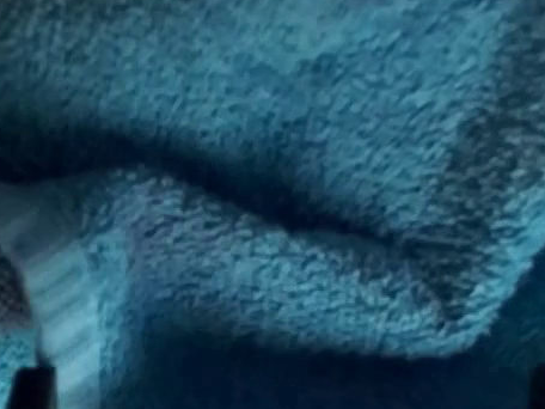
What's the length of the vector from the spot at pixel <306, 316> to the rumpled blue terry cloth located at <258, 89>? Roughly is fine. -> Approximately 48 mm
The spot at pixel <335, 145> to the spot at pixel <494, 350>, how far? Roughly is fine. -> Approximately 59 mm
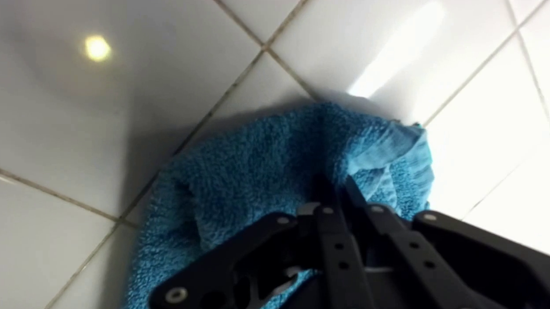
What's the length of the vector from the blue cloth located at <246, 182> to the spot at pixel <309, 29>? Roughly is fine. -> Approximately 77 mm
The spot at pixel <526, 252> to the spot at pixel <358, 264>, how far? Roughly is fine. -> Approximately 56 mm
